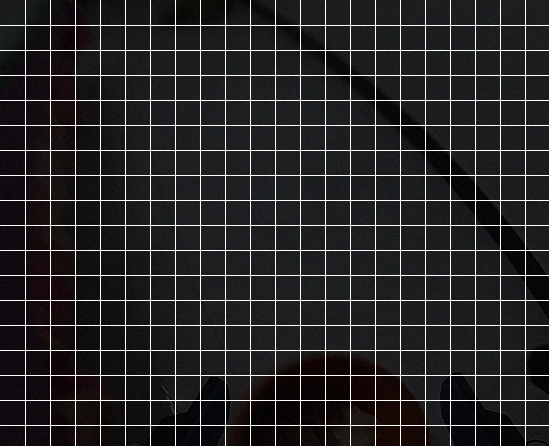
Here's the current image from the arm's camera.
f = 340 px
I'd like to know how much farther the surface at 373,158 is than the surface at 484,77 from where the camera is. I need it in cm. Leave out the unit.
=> 24.9
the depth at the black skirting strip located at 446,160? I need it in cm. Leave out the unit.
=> 94.5
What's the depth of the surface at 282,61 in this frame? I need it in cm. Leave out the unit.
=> 136.0
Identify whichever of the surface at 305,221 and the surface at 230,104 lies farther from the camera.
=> surface at 230,104
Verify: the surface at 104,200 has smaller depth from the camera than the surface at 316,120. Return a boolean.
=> true
